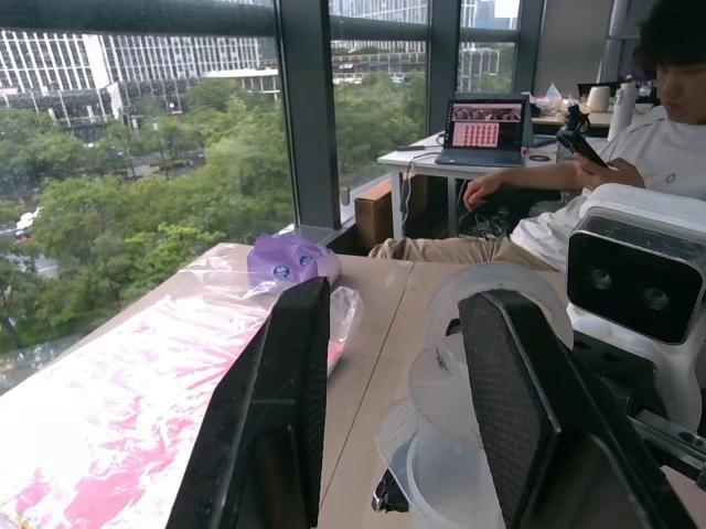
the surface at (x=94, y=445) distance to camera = 367 mm
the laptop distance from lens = 1523 mm
